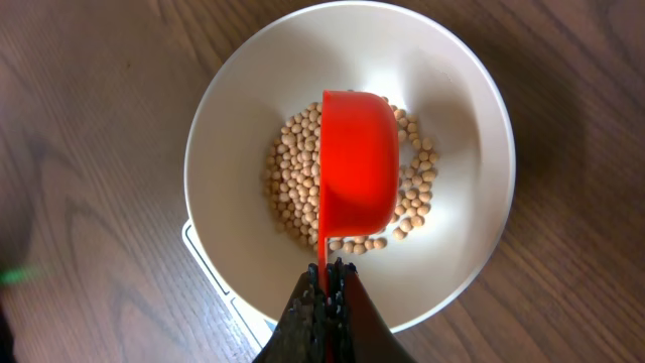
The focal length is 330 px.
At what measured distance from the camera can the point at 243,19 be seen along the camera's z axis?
0.30 meters

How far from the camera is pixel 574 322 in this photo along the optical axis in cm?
20.7

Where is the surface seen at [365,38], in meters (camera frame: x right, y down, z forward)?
(0.026, -0.079, 0.183)

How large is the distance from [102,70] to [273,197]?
0.27 meters

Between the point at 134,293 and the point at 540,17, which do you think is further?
the point at 134,293

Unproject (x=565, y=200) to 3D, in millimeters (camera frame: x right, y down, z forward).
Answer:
(163, 13, 214)

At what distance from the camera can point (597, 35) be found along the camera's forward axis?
0.706 feet

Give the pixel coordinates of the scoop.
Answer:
(358,171)

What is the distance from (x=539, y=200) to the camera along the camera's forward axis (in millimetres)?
218

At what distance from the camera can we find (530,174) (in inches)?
8.70

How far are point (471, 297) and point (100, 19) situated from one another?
45.2 centimetres

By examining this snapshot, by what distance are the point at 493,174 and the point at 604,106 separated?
13.6cm

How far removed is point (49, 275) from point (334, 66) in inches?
14.97

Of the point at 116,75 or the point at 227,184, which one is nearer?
the point at 227,184

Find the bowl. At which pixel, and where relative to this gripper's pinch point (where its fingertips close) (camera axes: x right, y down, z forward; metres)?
(232,131), offset (-0.054, -0.065, 0.108)

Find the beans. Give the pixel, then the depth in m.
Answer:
(292, 182), 0.223 m

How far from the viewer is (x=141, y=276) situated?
12.39 inches

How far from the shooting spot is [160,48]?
1.069ft

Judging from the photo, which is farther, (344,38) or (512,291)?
(512,291)

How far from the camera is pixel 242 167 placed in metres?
0.21
